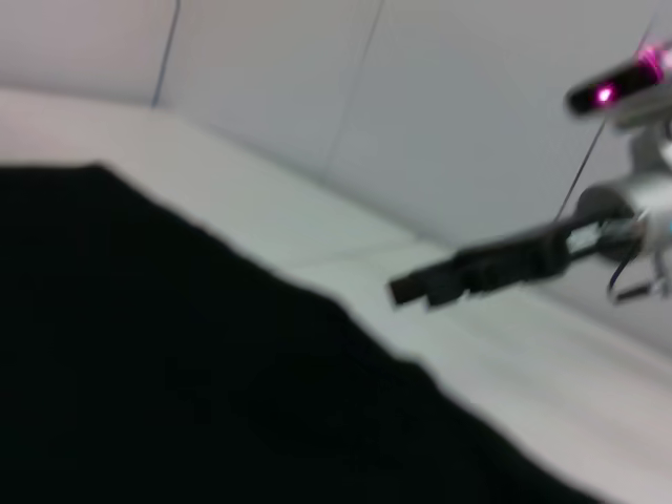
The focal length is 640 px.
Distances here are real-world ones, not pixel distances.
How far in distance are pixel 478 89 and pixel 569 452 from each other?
586mm

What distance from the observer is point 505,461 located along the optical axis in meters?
0.433

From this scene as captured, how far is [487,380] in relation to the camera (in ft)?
1.884

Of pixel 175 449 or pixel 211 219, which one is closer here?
pixel 175 449

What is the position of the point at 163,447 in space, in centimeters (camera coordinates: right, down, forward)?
(-9.0, 10.5, 35.1)

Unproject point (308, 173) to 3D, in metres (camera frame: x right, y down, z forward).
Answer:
(-0.036, -0.137, 1.070)

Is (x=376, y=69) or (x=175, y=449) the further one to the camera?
(x=376, y=69)

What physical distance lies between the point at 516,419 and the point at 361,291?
0.210m

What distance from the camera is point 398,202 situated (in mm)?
1022

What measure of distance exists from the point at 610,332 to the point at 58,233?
0.657 m

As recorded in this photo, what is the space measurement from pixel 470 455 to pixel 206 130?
0.805 meters

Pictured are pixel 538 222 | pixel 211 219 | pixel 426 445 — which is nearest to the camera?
pixel 426 445

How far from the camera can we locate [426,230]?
39.23 inches

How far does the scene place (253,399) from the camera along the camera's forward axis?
41.7 cm

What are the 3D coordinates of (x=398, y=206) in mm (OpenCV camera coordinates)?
(111, -79, 1022)

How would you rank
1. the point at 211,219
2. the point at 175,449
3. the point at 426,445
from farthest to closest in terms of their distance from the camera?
1. the point at 211,219
2. the point at 426,445
3. the point at 175,449

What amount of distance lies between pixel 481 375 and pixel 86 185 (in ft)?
1.441

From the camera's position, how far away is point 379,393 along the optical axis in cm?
47.2

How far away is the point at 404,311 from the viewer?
658 millimetres

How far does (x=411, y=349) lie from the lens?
582mm

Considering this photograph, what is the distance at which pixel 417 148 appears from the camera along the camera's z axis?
0.994 m

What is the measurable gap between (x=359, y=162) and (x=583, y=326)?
433 mm

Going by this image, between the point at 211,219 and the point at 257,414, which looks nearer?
the point at 257,414
